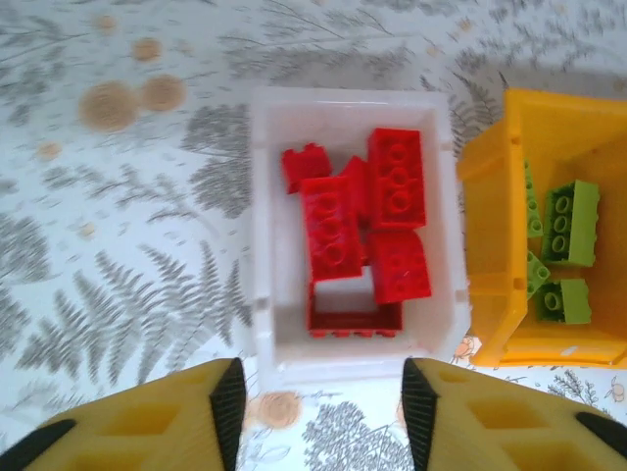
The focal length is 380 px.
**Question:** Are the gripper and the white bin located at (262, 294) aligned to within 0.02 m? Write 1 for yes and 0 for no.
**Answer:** 0

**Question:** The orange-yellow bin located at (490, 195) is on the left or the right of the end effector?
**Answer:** right

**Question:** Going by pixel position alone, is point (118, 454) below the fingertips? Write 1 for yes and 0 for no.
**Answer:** 1

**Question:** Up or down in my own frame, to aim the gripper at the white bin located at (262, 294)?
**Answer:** down

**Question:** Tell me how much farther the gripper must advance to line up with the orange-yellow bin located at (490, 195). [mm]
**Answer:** 182

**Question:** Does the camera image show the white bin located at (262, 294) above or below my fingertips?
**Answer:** above

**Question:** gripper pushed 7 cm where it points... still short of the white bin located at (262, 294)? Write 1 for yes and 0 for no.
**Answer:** 1

